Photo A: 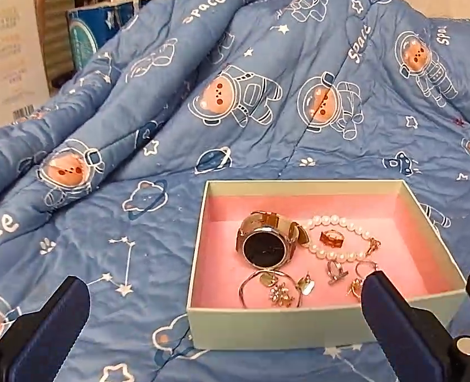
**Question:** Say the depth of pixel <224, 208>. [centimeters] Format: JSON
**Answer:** {"value_cm": 33.3}

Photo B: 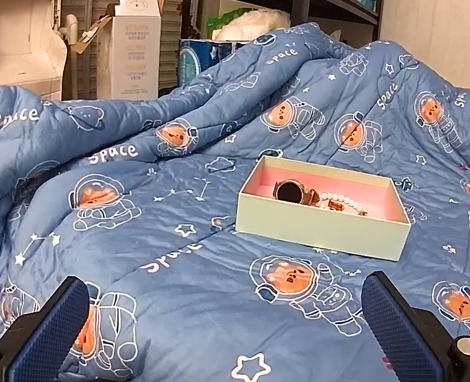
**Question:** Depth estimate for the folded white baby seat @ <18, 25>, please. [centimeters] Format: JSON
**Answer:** {"value_cm": 109.1}

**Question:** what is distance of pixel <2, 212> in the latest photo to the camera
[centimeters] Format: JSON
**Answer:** {"value_cm": 35.2}

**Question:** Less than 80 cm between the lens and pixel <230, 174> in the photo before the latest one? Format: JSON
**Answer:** {"value": true}

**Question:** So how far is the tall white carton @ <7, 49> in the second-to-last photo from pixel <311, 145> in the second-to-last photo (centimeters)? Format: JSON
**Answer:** {"value_cm": 50.4}

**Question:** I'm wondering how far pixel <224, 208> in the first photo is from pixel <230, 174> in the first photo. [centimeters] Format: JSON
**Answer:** {"value_cm": 8.6}

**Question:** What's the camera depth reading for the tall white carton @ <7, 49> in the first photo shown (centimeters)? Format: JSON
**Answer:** {"value_cm": 43.5}

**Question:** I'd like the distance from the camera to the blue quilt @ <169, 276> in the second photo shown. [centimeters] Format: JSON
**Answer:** {"value_cm": 29.5}

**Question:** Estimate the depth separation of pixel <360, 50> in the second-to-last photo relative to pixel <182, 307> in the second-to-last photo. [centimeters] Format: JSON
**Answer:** {"value_cm": 19.4}

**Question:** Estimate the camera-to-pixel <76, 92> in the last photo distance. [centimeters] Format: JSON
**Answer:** {"value_cm": 134.1}

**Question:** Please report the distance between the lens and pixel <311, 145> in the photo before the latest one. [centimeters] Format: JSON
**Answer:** {"value_cm": 43.9}

